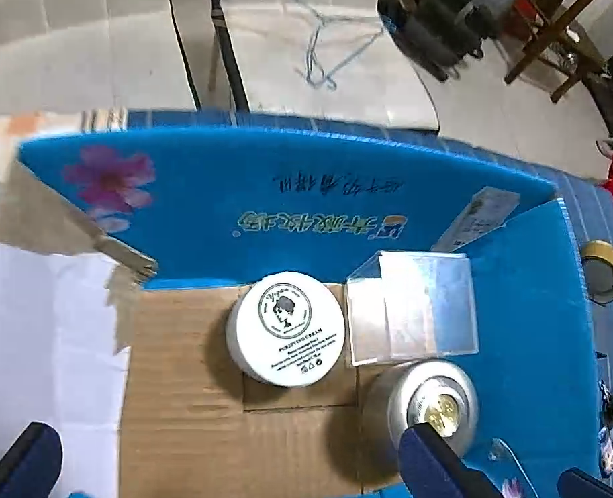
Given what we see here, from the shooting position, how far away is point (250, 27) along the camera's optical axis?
0.805 meters

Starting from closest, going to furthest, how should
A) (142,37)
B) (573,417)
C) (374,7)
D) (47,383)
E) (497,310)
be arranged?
1. (47,383)
2. (573,417)
3. (497,310)
4. (142,37)
5. (374,7)

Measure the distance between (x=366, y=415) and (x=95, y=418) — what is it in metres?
0.180

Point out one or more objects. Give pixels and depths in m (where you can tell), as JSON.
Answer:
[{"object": "blue cardboard box", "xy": [293, 224], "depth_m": 0.265}, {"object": "clear plastic box", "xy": [413, 311]}, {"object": "white cream jar", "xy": [287, 329], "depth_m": 0.245}]

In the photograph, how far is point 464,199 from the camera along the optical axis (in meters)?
0.269

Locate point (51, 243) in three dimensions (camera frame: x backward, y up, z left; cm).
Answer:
(-18.6, 0.6, 13.2)

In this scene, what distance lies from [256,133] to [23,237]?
0.127 meters

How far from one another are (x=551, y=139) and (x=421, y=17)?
2.908 ft

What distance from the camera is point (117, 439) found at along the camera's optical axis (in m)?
0.221

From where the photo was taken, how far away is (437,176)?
250mm

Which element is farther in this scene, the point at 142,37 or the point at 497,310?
the point at 142,37

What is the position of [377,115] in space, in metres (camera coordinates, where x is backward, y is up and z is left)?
(-0.801, 0.272, -0.151)

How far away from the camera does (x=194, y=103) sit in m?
0.697

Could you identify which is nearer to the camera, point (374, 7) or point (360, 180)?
point (360, 180)

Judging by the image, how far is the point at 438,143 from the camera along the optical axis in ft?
0.779

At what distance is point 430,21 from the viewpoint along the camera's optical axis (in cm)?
144.5

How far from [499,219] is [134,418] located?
293 mm

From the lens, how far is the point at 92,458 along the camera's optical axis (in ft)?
0.659
